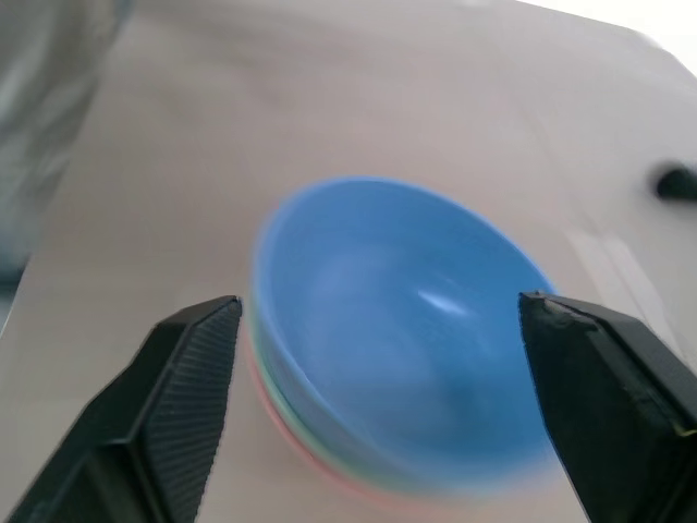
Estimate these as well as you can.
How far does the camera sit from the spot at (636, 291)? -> approx. 33.3 cm
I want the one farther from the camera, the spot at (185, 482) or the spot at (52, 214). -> the spot at (52, 214)
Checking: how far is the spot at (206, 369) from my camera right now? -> approx. 7.8 cm
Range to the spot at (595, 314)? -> approx. 7.6 cm
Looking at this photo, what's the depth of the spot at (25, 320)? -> approx. 20.5 cm
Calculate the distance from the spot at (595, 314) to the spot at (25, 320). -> approx. 23.8 cm
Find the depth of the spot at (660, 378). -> approx. 6.2 cm
